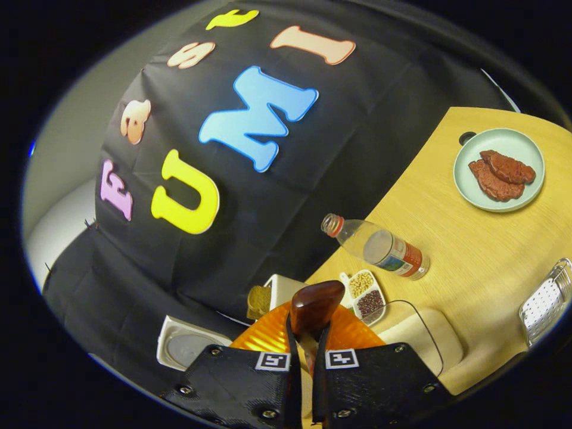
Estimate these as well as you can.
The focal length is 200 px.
Comparing the spoon @ (313,307) with the spot at (247,199), the nearer to the camera is the spoon @ (313,307).
The spot at (264,211) is at a depth of 656 millimetres.
From where the picture was taken, the spot at (232,236) is about 710 millimetres away.
